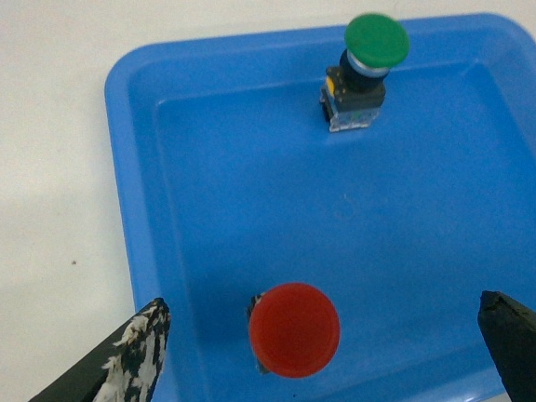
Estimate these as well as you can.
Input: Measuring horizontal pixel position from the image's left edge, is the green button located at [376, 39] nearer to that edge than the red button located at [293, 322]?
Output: no
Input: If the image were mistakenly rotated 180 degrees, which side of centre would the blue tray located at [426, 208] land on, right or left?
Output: left
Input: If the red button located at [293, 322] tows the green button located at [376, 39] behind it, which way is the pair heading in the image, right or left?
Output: left
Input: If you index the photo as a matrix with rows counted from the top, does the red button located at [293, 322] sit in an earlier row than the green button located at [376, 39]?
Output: no
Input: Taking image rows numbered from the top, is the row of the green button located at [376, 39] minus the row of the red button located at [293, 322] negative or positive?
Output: negative
